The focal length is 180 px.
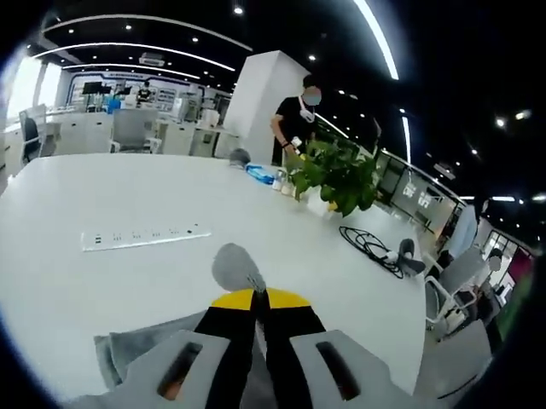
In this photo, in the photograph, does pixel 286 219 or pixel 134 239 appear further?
pixel 286 219

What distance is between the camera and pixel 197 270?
0.288m

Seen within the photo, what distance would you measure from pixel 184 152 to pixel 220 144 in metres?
0.866

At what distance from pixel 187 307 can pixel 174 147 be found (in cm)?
248.0

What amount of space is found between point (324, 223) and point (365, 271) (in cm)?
26.0

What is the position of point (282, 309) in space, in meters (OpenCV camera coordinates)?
(0.008, 0.052, 0.081)

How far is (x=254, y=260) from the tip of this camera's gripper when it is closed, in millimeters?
252

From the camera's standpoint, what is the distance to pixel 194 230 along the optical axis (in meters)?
0.380

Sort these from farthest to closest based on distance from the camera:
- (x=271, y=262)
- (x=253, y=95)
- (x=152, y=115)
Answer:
(x=253, y=95)
(x=152, y=115)
(x=271, y=262)

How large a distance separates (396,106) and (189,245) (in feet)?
14.874

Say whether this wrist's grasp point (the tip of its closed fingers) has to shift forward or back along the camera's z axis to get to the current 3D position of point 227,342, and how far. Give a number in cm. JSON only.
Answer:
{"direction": "back", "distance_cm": 7.2}

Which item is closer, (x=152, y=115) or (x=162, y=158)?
(x=162, y=158)

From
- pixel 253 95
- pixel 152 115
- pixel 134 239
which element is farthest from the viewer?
pixel 253 95

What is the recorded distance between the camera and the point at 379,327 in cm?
26.9

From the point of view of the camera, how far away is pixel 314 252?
469mm

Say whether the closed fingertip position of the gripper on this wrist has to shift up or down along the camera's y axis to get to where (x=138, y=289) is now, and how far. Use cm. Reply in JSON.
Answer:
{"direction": "down", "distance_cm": 7.5}

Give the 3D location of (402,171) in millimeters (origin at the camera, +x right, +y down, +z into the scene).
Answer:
(4317, -1130, 4524)

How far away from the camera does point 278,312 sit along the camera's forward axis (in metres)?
0.079

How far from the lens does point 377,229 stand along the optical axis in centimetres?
86.7

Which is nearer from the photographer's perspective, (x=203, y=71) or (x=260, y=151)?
(x=260, y=151)

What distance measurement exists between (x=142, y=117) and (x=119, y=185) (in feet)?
6.203

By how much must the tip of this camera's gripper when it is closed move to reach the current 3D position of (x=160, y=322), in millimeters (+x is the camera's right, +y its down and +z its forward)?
(-141, 106, 50)

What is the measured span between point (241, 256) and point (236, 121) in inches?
131.24

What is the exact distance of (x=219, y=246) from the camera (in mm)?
367

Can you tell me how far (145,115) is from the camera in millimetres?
1611

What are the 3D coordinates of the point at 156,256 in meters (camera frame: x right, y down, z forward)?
(-0.200, 0.090, 0.272)

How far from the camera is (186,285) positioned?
0.251 m
